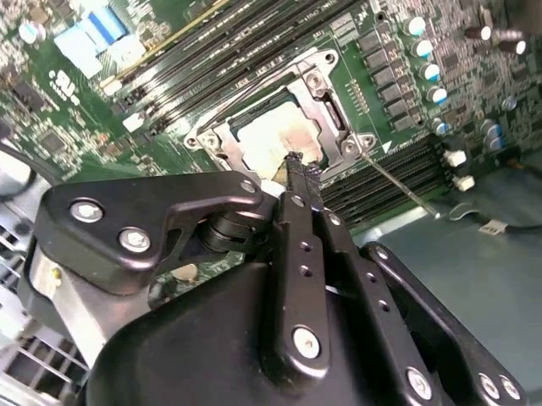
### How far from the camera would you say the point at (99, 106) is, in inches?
Approximately 8 in.

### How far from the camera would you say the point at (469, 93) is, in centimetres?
Approximately 19 cm.

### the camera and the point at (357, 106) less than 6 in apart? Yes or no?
No.

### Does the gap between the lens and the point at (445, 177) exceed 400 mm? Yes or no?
No.

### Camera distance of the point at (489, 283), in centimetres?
Approximately 17 cm.

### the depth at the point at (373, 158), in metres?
Approximately 0.22 m.

